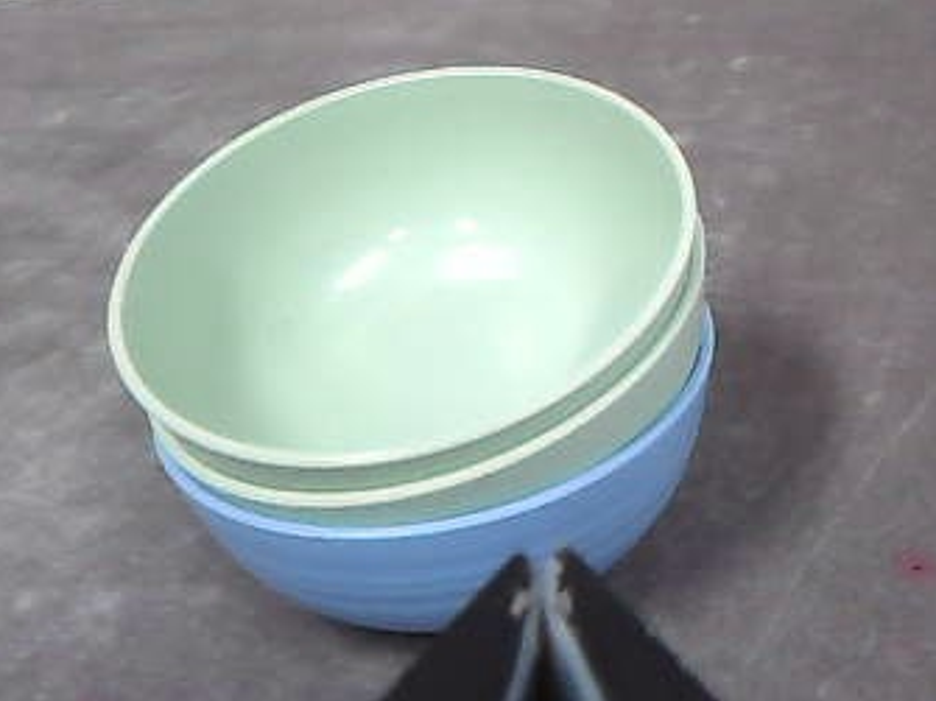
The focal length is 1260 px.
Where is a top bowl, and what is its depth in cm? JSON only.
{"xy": [414, 269], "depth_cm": 35.9}
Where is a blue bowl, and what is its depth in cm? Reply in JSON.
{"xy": [406, 576], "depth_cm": 25.9}
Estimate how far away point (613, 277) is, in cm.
33.4
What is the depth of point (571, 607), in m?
0.114
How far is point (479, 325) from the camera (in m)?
0.363
